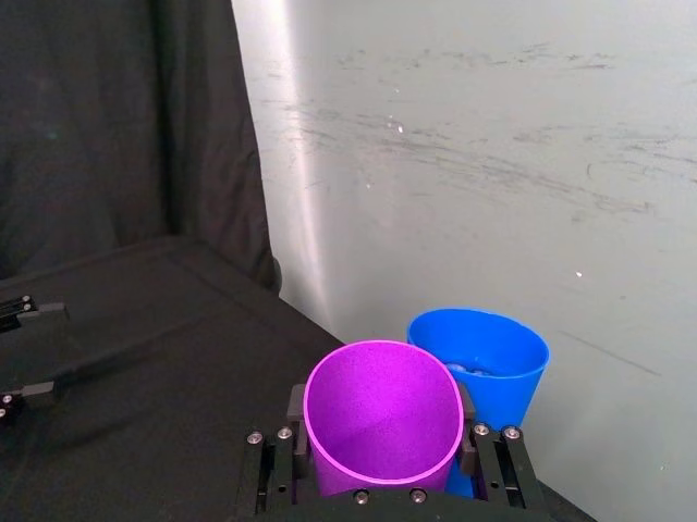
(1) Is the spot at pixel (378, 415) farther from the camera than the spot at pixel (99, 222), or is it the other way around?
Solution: The spot at pixel (99, 222).
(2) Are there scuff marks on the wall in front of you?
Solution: Yes, there are scuff marks on the wall.
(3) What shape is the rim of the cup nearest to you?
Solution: Round, like a circle
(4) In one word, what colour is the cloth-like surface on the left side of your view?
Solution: Black
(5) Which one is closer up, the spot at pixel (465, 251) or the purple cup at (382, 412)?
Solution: The purple cup at (382, 412).
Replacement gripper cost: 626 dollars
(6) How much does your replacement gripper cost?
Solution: The replacement gripper costs 626 dollars.
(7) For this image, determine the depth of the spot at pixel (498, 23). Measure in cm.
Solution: 51.2 centimeters.
